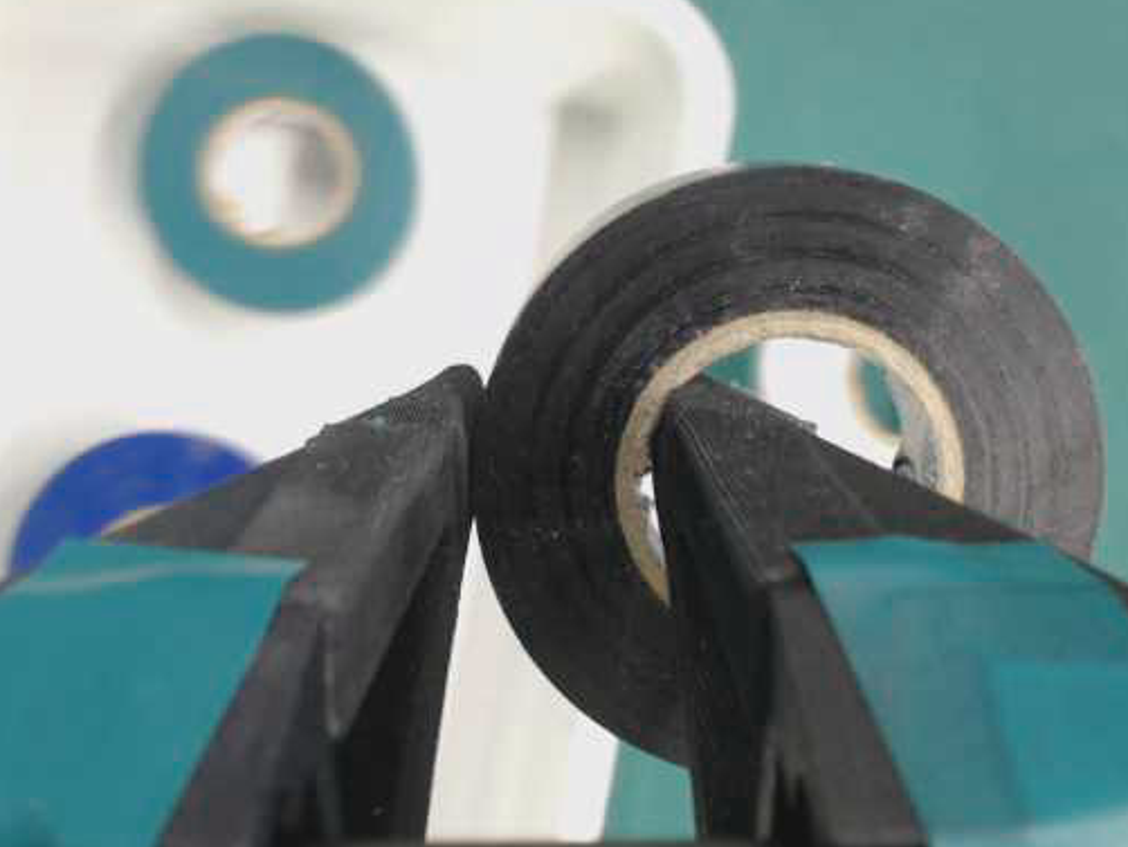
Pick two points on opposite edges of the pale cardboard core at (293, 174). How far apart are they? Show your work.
True span ≈ 4.0 cm
Endpoints: (198, 174), (360, 174)
Span in the image = 360 - 198 = 162 px
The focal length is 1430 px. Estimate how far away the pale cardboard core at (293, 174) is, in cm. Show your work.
Depth = focal length × true span / span in the image = 1430 × 4.0 / 162 = 35.3 cm
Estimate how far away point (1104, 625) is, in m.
0.09
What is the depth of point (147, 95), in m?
0.38
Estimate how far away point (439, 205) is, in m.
0.38
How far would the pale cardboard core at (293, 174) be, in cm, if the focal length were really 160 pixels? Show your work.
Depth = focal length × true span / span in the image = 160 × 4.0 / 162 = 4.0 cm
